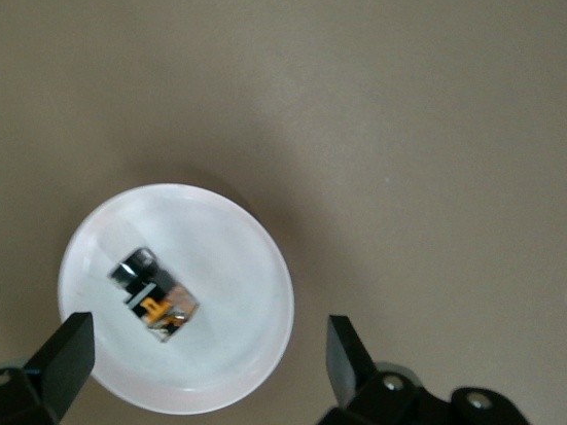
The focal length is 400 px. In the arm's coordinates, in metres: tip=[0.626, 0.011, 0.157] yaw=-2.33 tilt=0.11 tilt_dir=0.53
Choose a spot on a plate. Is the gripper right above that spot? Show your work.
Plate: at (207, 240)
Going straight down, the gripper lands at: (244, 241)
Gap right in the image ~ -0.029 m
Gap up in the image ~ 0.000 m
Image right, in the arm's axes = (cos(yaw), sin(yaw)) = (cos(-2.33), sin(-2.33)) = (-0.688, -0.725)
Image up, in the arm's axes = (-sin(yaw), cos(yaw)) = (0.725, -0.688)
Move = gap right * image right + gap up * image up = -0.029 * (-0.688, -0.725) + 0.000 * (0.725, -0.688) = (0.020, 0.021) m
New position = tip + move = (0.626, 0.011) + (0.020, 0.021) = (0.646, 0.032) m
Distance to move = sqrt(0.020**2 + 0.021**2) = 0.029 m
Lined up (within 0.02 m)? 0.029 >= 0.02, so no
